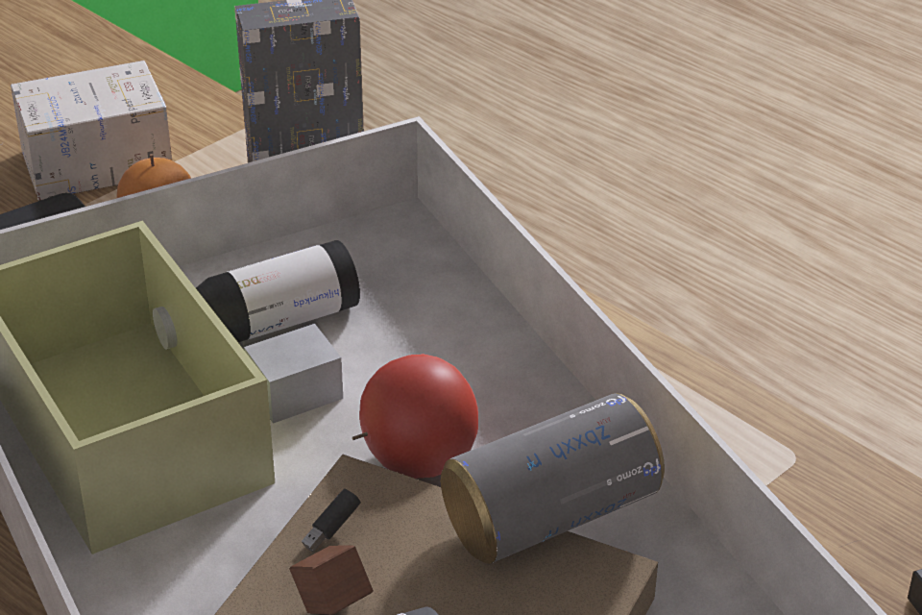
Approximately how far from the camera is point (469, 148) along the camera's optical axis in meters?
3.223

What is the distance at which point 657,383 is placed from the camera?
116.1cm

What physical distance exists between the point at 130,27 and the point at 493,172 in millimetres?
672

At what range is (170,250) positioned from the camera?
1.360 metres

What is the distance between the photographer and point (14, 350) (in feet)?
3.782

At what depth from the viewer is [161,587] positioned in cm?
111.2

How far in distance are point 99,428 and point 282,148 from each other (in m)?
0.291

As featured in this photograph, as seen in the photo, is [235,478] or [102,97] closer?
[235,478]

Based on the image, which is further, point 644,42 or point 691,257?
point 644,42

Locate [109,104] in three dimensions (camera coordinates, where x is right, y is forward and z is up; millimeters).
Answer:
(-279, 1438, 161)

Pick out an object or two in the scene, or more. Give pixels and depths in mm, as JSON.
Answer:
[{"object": "box", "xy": [89, 127], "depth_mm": 1423}]

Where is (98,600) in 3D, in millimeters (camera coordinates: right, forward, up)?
(-221, 1104, -178)

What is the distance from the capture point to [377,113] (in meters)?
3.313

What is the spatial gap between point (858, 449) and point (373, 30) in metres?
2.465

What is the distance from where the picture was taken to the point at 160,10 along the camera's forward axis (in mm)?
3141

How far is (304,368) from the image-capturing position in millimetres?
1220

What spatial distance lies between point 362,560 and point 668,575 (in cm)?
19.2

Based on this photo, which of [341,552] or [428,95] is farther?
[428,95]
